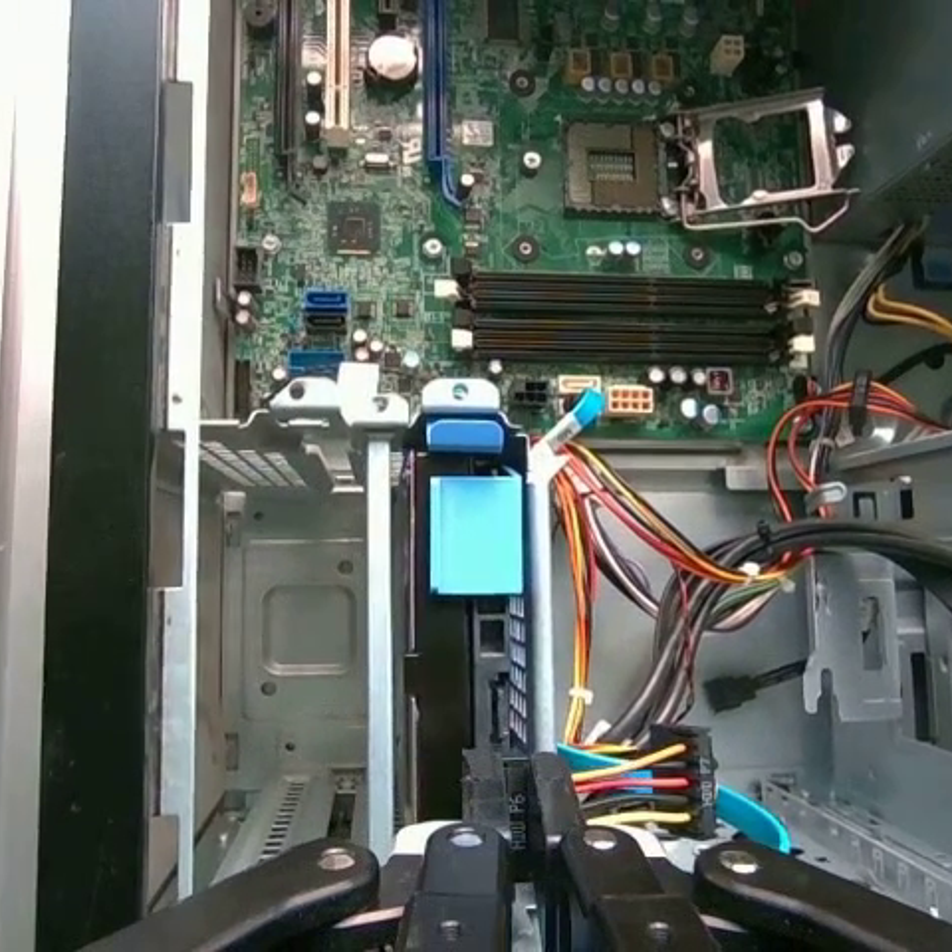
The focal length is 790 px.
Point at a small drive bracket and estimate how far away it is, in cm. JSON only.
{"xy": [853, 635], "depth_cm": 28.4}
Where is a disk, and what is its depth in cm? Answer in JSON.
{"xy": [478, 522], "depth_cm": 17.4}
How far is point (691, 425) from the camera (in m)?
0.330
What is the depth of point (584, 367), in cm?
32.5
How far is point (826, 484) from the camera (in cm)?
30.1
